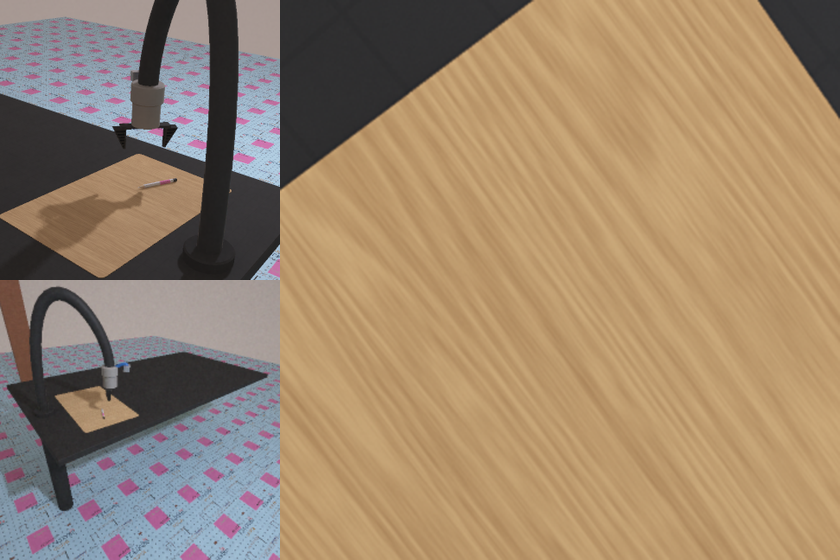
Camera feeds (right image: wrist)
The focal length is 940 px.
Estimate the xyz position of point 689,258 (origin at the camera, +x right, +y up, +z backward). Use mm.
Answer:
(28, 5, -204)

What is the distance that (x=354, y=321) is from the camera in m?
0.206

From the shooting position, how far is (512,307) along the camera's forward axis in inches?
8.09

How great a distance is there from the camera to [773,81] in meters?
0.201

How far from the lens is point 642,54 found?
0.201 m

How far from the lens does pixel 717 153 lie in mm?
202

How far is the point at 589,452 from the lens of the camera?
0.208 meters

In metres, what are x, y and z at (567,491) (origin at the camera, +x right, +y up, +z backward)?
(0.002, -0.047, -0.209)

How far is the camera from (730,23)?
7.87 inches

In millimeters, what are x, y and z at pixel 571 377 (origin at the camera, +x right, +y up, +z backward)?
(3, -21, -207)

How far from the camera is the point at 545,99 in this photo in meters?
0.201

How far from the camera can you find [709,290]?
0.672 feet
